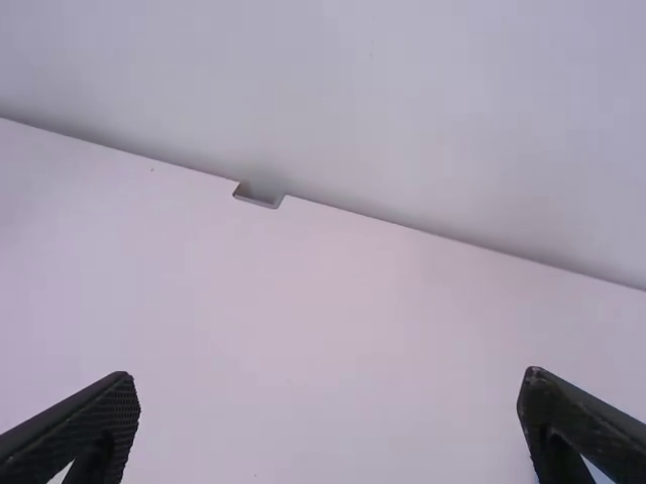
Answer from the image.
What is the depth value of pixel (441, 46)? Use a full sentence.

Seen from the camera, pixel (441, 46) lies at a depth of 36.1 centimetres.

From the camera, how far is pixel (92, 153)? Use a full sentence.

Relative to the camera, pixel (92, 153) sits at a depth of 55.8 centimetres.

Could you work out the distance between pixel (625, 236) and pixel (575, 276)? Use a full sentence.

The straight-line distance between pixel (625, 236) and pixel (575, 276) is 6.8 centimetres.

